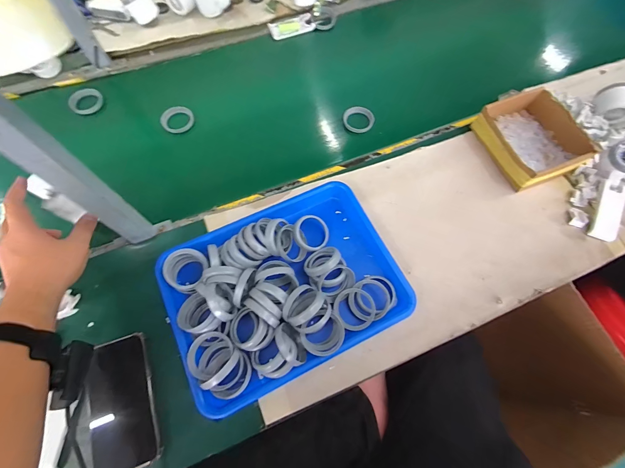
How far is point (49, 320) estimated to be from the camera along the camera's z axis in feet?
1.135

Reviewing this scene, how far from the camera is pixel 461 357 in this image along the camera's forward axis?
1.600 feet

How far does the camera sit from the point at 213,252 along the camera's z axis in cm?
42.7

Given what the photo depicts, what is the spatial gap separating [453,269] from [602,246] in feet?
0.932

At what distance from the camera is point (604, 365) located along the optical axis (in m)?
0.689

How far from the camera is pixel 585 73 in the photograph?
70.2 cm

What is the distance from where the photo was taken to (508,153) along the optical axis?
1.801 ft

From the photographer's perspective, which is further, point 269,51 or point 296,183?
point 269,51

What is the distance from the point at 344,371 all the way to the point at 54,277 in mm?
397

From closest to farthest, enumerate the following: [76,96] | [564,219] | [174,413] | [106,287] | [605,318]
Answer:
[174,413] < [106,287] < [564,219] < [76,96] < [605,318]

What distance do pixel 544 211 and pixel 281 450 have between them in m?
0.626

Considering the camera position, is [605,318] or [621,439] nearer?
[621,439]

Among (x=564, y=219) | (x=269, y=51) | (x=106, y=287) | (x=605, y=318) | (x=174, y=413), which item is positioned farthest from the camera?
(x=605, y=318)

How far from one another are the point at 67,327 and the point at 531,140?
2.883 ft

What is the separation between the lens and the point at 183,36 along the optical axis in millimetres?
697

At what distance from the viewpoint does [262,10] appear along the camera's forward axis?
0.736 metres

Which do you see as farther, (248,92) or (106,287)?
(248,92)

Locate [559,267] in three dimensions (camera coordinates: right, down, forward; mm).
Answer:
(417, 57, 502)

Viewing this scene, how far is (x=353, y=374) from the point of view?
1.410 feet

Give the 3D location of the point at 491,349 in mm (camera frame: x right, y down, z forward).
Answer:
(673, 433, 1119)

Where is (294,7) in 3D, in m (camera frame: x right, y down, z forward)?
(-0.045, -0.575, 0.755)

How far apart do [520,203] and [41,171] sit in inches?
27.47

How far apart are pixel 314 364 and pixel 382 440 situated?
0.721 feet
